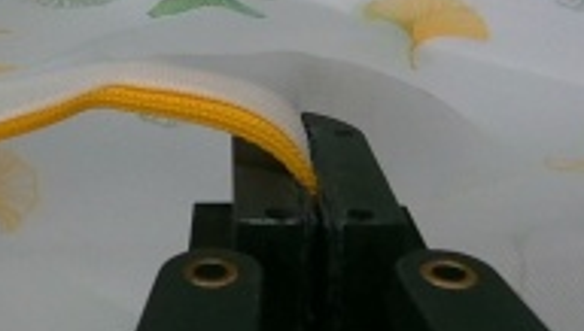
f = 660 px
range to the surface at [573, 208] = 0.23 metres
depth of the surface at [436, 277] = 0.07 metres
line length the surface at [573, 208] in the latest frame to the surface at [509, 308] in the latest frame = 0.18 metres
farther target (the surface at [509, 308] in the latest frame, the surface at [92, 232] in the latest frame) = the surface at [92, 232] in the latest frame
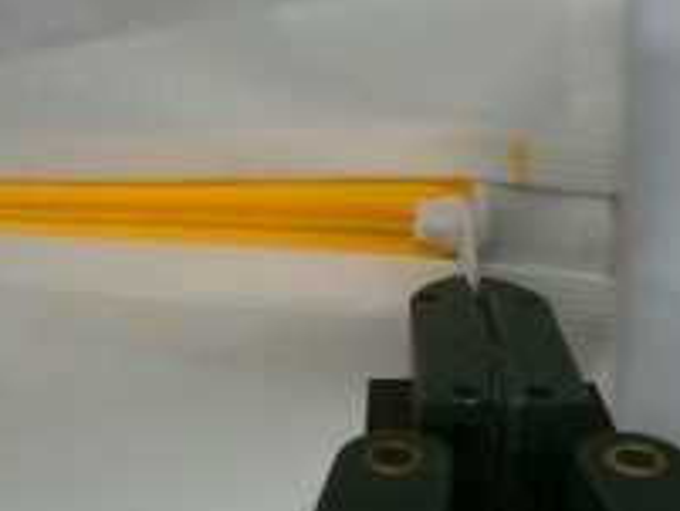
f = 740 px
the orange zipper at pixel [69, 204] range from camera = 0.19 metres
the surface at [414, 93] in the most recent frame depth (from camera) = 0.16 metres
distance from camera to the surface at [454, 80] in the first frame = 0.28 metres
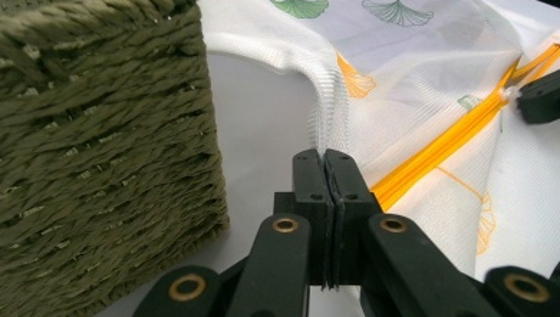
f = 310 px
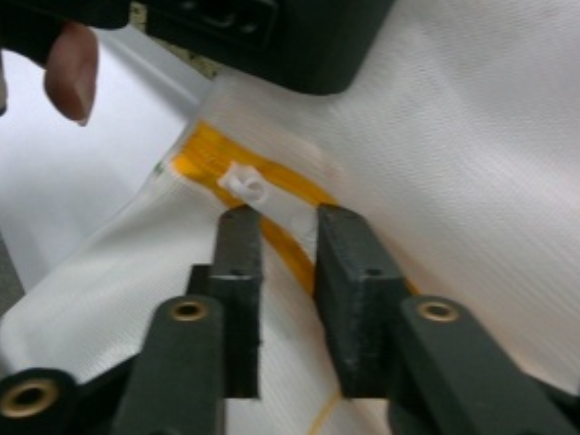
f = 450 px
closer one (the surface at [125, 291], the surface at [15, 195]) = the surface at [125, 291]
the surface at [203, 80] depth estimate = 0.24 metres
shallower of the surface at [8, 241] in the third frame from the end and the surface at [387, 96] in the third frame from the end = the surface at [387, 96] in the third frame from the end
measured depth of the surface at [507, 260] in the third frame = 0.15 metres
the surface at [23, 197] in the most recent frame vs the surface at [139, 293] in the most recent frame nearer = the surface at [139, 293] in the most recent frame
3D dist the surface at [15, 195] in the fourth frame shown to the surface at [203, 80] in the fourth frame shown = 0.11 metres
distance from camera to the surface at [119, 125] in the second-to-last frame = 0.08 metres
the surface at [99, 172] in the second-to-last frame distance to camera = 0.09 metres
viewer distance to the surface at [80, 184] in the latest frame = 0.20 metres
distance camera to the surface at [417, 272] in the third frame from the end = 0.14 metres
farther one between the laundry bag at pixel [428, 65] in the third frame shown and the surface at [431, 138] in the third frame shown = the laundry bag at pixel [428, 65] in the third frame shown
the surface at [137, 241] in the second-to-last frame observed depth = 0.12 metres
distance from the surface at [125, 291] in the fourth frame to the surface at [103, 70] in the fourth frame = 0.17 metres
